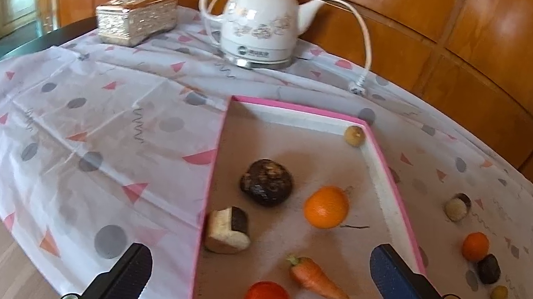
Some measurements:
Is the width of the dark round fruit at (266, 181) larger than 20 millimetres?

yes

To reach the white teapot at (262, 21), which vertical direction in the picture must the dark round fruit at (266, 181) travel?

up

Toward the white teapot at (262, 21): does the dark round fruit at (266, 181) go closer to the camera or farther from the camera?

farther

